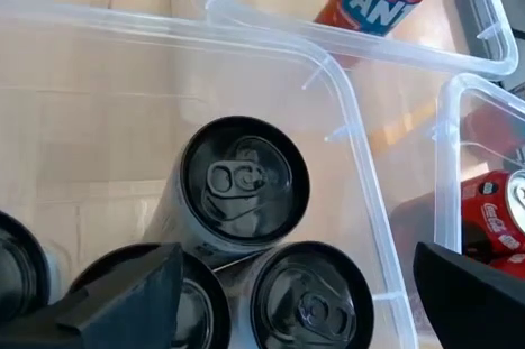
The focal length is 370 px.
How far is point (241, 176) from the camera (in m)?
0.15
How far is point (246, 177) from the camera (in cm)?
14.8
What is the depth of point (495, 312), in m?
0.08
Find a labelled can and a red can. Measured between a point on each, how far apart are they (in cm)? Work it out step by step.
Labelled can: at (236, 194), depth ≈ 14.4 cm
Red can: at (508, 207), depth ≈ 26.3 cm
Gap across the image ≈ 18.7 cm
Depth gap = 26.3 - 14.4 = 11.9 cm
Total distance = √(gap across the image² + depth gap²) = √(18.7² + 11.9²) = 22.2 cm
